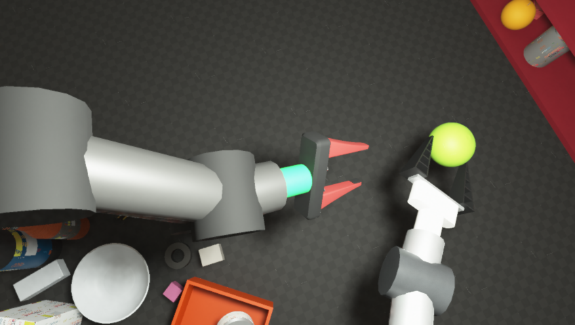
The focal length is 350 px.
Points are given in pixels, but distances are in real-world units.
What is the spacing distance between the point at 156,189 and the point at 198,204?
0.161 feet

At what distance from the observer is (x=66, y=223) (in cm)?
76.2

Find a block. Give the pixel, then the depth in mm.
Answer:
(41, 279), 797 mm

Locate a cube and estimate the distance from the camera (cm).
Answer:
(173,291), 80.0 cm

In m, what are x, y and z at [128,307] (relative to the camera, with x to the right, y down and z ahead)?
(-0.367, 0.335, 0.796)

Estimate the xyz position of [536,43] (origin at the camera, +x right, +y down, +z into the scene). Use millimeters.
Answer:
(677, -324, 941)

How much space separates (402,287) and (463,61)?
2.575 ft

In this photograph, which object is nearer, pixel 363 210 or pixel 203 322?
pixel 203 322

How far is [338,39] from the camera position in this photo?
100.1 centimetres

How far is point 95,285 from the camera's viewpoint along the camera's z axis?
818 mm

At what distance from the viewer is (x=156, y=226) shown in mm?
863

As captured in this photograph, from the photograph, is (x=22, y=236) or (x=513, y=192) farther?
(x=513, y=192)

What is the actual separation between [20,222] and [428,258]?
47.9 centimetres

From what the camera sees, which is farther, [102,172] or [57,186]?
[102,172]

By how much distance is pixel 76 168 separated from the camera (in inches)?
10.57

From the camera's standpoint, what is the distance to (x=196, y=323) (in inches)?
32.01

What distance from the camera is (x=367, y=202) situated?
0.896 metres

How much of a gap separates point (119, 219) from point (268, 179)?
22.86 inches

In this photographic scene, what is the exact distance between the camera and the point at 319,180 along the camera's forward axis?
18.48 inches

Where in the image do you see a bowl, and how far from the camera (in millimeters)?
[110,283], 825 millimeters
